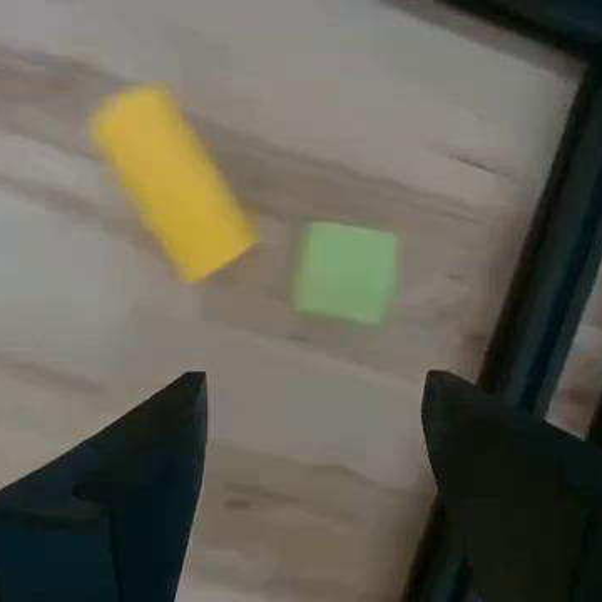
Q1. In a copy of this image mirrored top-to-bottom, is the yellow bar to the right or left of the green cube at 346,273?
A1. left

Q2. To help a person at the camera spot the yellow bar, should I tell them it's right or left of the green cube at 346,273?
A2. left

